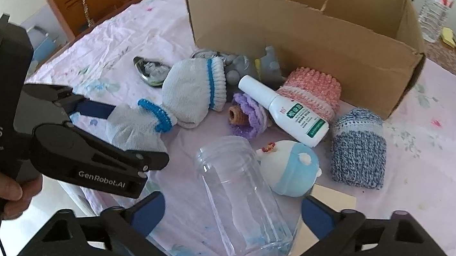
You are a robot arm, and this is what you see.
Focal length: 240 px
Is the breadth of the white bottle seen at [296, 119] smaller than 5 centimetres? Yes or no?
Yes.
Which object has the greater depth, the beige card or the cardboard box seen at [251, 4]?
The cardboard box is more distant.
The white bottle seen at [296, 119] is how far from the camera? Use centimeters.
I'd say 19.8 centimetres.
